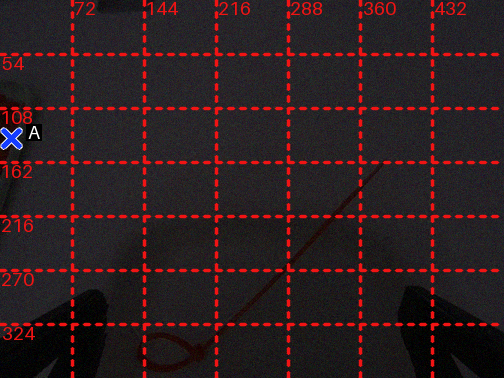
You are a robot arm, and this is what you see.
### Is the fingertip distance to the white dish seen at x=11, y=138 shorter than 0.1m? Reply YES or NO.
NO

